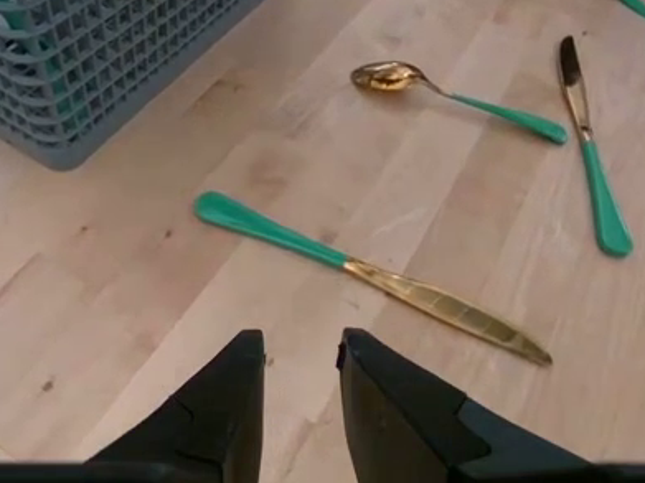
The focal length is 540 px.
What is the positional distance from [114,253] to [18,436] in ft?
0.367

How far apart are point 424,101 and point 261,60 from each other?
0.129m

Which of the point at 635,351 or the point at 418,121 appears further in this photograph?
the point at 418,121

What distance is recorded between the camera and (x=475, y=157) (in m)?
0.400

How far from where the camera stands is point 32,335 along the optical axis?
0.860ft

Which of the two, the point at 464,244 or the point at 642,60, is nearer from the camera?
the point at 464,244

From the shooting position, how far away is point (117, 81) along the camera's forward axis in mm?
331

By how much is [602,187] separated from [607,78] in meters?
0.130

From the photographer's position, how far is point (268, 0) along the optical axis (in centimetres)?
45.7

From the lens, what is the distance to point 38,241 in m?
0.296

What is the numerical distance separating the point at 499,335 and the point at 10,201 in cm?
30.2

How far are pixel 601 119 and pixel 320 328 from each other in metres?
0.301

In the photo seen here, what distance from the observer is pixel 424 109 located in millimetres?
418

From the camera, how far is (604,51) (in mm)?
499

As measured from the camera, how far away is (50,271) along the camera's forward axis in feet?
0.944

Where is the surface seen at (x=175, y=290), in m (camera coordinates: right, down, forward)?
(-0.084, 0.028, 0.297)

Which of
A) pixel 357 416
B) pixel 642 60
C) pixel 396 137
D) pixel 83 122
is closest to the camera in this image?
pixel 357 416

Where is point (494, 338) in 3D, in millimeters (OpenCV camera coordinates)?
(97, 56, 317)

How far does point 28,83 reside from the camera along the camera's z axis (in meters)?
0.268

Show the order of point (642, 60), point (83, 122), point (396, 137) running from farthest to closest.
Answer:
point (642, 60)
point (396, 137)
point (83, 122)

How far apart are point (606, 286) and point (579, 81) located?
0.192 metres

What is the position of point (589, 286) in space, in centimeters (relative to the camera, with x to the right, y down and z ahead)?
(16.6, 2.9, 35.7)

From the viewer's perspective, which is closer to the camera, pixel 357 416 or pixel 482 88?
pixel 357 416
